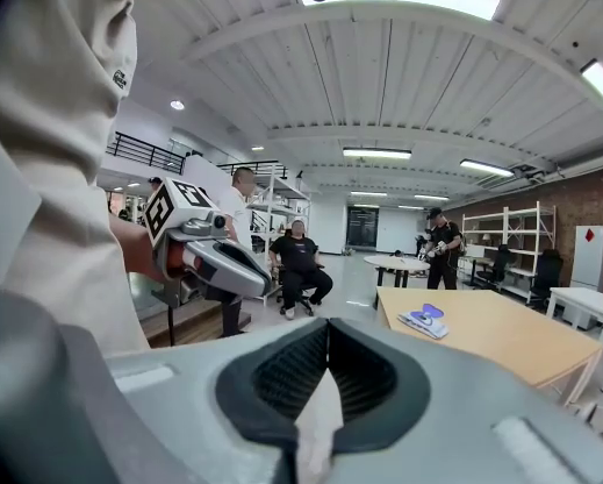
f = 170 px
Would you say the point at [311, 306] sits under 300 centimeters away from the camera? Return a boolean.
true

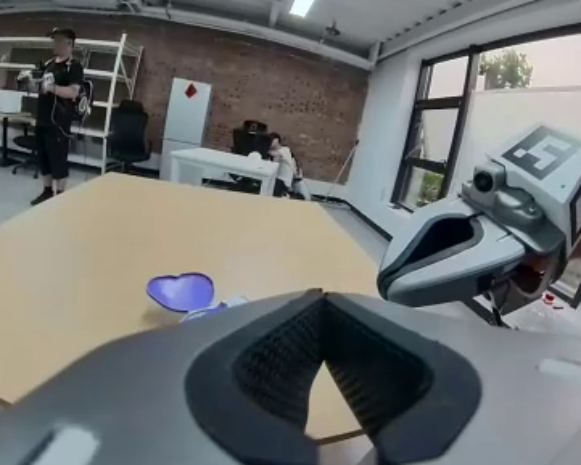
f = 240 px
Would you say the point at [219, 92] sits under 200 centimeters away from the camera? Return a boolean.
false

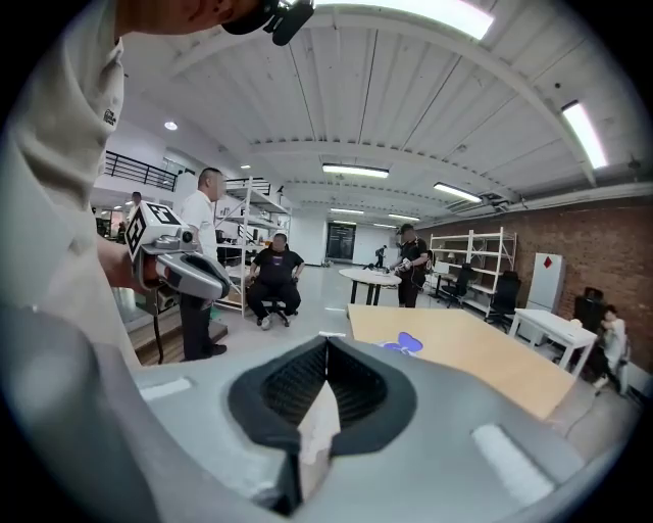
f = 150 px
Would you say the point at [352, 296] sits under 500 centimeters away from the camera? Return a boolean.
true

